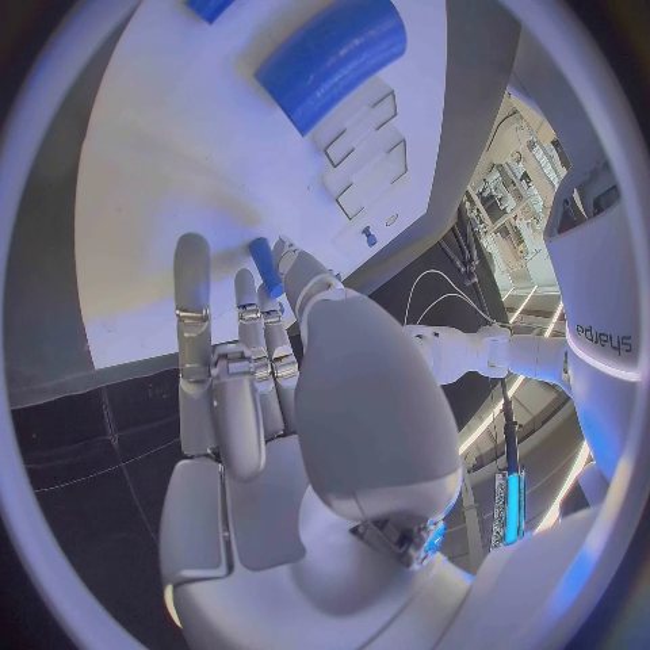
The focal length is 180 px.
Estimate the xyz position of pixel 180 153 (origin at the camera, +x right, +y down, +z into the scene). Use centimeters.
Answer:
(-7.0, -6.9, 6.1)

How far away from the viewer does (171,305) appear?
147mm

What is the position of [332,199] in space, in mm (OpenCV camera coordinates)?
(13, -94, 158)

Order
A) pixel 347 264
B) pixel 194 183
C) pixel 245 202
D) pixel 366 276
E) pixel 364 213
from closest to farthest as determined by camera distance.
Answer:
pixel 194 183
pixel 245 202
pixel 364 213
pixel 347 264
pixel 366 276

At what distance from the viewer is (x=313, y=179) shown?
0.128m

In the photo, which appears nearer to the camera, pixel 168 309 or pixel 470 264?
pixel 168 309

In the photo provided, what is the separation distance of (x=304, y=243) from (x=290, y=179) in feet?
0.258

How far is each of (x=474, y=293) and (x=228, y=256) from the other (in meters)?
0.840

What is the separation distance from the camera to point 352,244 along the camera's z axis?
25.7 cm

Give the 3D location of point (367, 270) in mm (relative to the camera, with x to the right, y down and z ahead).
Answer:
(119, -104, 425)

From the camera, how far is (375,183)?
5.32 inches

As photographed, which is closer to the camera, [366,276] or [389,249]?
[389,249]

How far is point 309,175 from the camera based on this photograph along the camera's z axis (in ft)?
0.403

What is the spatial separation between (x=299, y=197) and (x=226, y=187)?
0.201ft

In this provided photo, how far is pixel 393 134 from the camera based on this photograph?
9.9 cm

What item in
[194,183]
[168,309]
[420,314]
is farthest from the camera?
[420,314]

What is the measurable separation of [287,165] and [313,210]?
0.182ft

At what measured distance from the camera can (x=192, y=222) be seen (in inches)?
3.91

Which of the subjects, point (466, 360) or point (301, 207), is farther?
point (466, 360)

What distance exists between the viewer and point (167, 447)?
20.16 inches

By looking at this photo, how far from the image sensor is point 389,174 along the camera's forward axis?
0.429ft

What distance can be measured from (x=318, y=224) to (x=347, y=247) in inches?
3.33

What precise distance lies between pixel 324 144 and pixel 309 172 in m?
0.026
